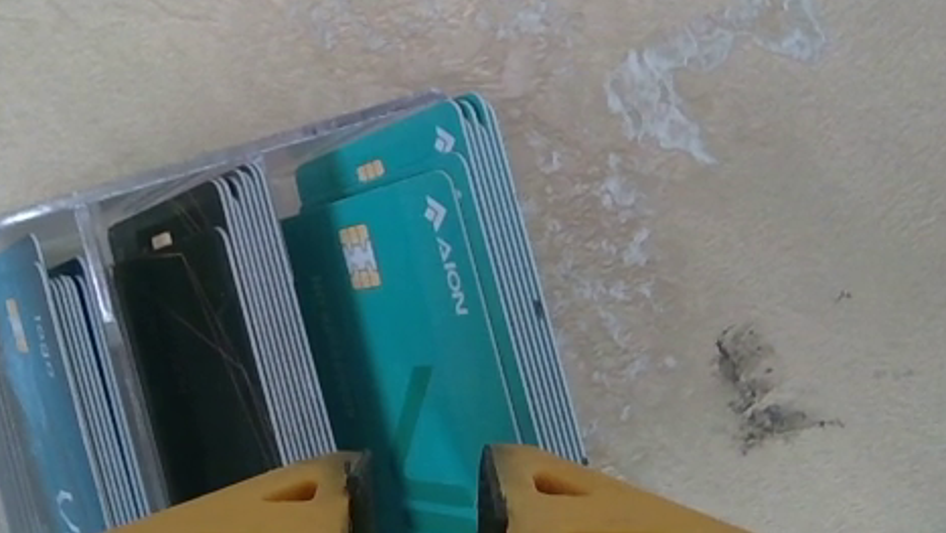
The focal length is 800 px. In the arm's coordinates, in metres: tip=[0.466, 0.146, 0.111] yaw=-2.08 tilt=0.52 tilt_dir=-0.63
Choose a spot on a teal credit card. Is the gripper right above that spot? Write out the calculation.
Teal credit card: pixel (389, 290)
Spot straight below the gripper: (415, 415)
Offset right in the picture ≈ -0.005 m
Offset up in the picture ≈ 0.020 m
Picture right, in the arm's axes = (cos(yaw), sin(yaw)) = (cos(-2.08), sin(-2.08)) = (-0.487, -0.873)
Picture up, in the arm's axes = (-sin(yaw), cos(yaw)) = (0.873, -0.487)
Move = offset right × picture right + offset up × picture up = -0.005 × (-0.487, -0.873) + 0.020 × (0.873, -0.487) = (0.020, -0.005) m
Goal = tip + move = (0.466, 0.146) + (0.020, -0.005) = (0.486, 0.141) m
Distance to move = √(0.020² + (-0.005)²) = 0.021 m
Lined up (within 0.02 m)? 0.021 ≥ 0.02, so no
